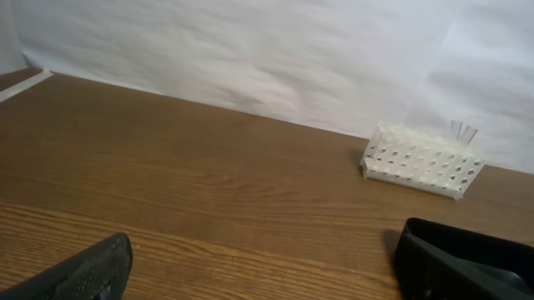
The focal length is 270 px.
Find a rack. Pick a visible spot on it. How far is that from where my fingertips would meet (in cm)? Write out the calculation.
Where the fingertips would meet: at (262, 250), depth ≈ 9.6 cm
Rack: at (422, 158), depth ≈ 45.9 cm
Forward = object depth − fingertip depth = 45.9 − 9.6 = 36.3 cm
Right of the fingertips ≈ 27.5 cm
Down from the fingertips ≈ -2.2 cm
Straight-line distance = √(forward² + right² + down²) = √(36.3² + 27.5² + (-2.2)²) = 45.6 cm
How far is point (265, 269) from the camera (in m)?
0.290
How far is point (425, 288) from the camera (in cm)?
7.6
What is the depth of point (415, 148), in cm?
45.3
